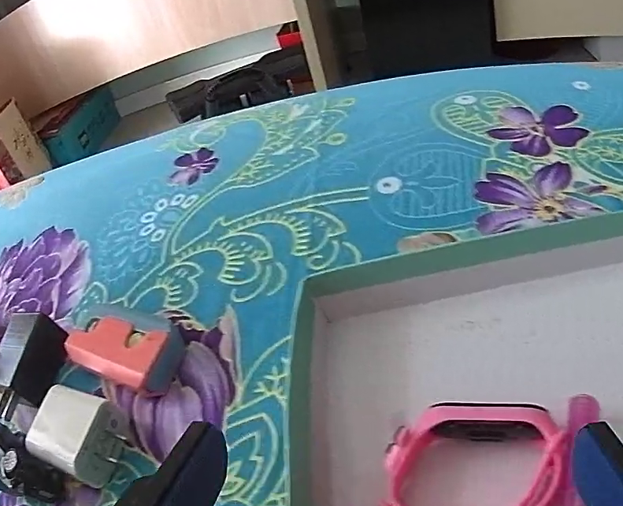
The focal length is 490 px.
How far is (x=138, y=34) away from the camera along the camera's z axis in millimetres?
1336

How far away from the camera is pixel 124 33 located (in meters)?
1.333

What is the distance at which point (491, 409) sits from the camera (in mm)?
151

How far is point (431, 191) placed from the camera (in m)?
0.270

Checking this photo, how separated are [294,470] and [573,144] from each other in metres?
0.249

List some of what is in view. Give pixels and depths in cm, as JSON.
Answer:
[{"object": "pink watch", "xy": [469, 465], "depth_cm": 15.7}]

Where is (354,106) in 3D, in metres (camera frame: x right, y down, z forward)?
(0.030, -0.112, 0.356)

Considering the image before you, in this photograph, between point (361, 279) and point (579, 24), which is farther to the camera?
point (579, 24)

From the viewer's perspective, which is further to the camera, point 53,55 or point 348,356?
point 53,55

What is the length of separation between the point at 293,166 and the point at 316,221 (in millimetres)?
59

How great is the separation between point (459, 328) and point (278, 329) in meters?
0.088

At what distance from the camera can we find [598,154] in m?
0.254

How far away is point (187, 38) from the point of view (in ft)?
4.436

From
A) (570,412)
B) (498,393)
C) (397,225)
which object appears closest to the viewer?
(570,412)

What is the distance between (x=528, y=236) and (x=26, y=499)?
0.285 m

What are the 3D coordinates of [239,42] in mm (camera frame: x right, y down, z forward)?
(-260, -704, 1505)

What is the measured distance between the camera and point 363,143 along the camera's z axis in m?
0.318

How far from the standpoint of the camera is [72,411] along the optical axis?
207mm
